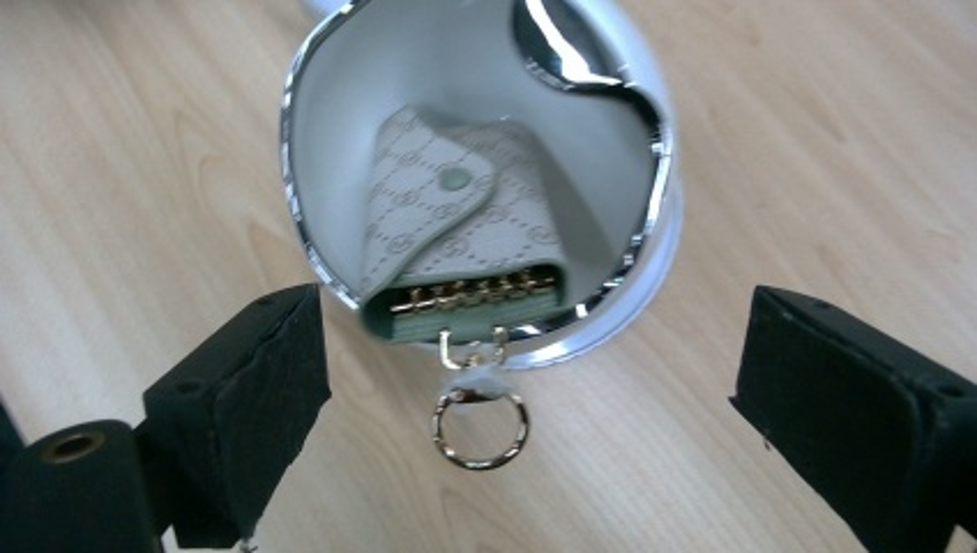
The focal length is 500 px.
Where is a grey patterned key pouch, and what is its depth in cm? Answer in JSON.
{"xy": [462, 256], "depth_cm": 14.9}
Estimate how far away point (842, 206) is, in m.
0.263
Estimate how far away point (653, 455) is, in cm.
23.1
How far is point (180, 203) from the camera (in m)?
0.243
